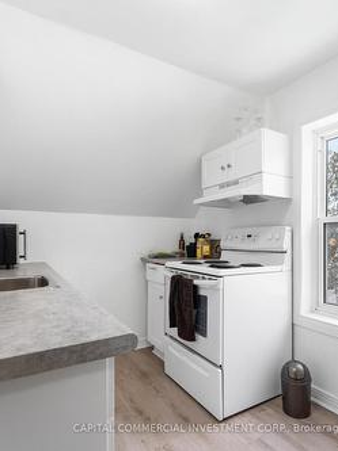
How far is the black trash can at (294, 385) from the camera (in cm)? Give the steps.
Edge pixels: (296, 359), (296, 418)
True size ≈ 38.0 cm
Size in pixels = 418 - 359 = 59 px
Focal length ≈ 300 px
Depth = focal length · true size / size in pixels = 300 · 38.0 / 59 = 193.2 cm
